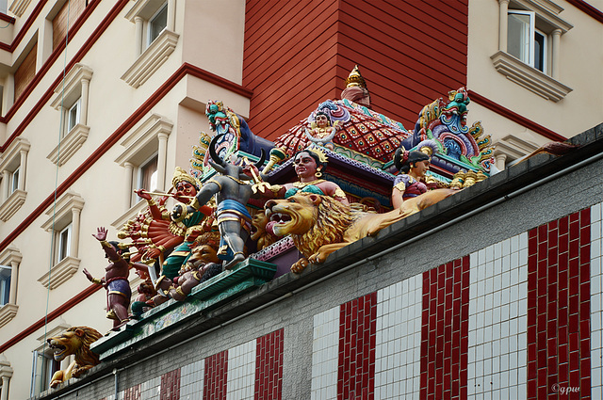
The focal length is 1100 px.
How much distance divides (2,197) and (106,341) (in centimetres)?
1590

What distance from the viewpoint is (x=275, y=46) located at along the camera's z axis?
19359mm

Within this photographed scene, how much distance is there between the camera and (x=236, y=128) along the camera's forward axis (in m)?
14.1

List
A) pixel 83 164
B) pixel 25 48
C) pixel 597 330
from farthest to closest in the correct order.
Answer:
1. pixel 25 48
2. pixel 83 164
3. pixel 597 330

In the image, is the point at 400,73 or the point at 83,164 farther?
the point at 83,164

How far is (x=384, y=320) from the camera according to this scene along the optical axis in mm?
9930

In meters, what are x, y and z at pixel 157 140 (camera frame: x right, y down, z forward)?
(-2.63, -1.09, 20.06)

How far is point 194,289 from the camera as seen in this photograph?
12.6 metres

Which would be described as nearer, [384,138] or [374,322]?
[374,322]

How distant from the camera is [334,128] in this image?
13.2m

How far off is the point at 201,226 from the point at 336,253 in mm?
3333

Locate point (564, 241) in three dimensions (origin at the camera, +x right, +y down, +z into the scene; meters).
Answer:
(2.01, 0.32, 8.34)

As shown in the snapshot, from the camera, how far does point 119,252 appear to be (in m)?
16.0

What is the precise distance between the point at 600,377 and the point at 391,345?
97.4 inches

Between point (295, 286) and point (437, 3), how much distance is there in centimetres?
988

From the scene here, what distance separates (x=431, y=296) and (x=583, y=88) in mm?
13286

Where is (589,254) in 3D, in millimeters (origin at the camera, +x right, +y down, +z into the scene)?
(2121, 403, 8070)

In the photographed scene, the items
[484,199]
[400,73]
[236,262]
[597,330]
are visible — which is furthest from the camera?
[400,73]

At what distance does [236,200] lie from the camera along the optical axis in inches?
496

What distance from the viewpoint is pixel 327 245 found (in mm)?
10984

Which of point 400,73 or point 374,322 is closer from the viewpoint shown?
point 374,322

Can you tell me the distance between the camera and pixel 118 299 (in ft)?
50.9

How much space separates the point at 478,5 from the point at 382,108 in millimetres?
3859
